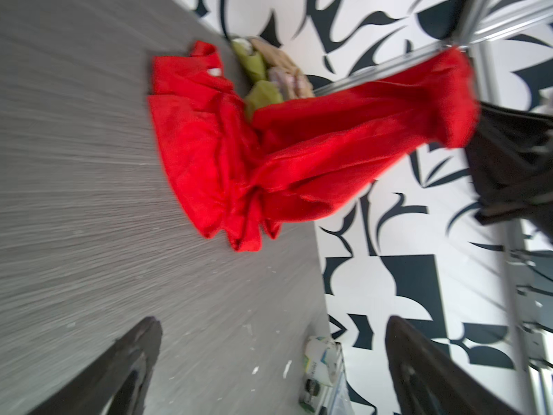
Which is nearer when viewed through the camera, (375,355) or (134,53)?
(134,53)

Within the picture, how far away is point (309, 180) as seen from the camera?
273 millimetres

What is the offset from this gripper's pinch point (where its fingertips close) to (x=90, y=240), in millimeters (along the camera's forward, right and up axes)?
(86, -146, 23)

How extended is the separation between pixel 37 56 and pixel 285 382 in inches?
20.71

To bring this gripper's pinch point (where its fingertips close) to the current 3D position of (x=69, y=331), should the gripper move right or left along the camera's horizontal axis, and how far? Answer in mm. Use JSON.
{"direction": "left", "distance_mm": 146}

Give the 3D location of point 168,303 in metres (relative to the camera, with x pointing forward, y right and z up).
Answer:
(0.239, -0.112, -0.092)

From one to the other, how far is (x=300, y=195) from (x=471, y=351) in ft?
2.24

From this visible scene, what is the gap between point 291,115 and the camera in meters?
0.31

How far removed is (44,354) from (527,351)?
858 mm

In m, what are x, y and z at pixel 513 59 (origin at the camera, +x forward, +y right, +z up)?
(0.542, 0.548, 0.321)

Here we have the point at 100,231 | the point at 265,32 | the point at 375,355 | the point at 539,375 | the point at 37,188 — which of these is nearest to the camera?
the point at 37,188

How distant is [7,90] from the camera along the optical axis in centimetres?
14.8

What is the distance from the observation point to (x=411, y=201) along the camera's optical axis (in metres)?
0.65

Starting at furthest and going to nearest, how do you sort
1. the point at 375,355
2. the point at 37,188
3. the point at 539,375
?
1. the point at 375,355
2. the point at 539,375
3. the point at 37,188

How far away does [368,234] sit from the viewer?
0.71 metres

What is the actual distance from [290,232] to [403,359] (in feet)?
1.51

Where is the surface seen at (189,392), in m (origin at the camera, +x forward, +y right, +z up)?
(0.251, -0.093, -0.184)

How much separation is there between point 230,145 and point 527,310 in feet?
2.39

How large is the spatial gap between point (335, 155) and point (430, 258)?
0.56m

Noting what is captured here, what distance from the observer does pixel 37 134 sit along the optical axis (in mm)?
159

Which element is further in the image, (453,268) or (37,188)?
(453,268)

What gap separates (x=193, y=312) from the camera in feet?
0.88

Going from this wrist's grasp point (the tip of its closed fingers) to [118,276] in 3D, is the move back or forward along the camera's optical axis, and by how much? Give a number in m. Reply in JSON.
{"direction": "forward", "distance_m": 0.103}

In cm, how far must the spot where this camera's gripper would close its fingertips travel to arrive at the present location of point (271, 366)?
36.5

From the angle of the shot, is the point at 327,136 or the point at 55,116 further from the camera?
the point at 327,136

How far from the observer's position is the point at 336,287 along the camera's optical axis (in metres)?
0.77

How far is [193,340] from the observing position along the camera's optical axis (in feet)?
0.86
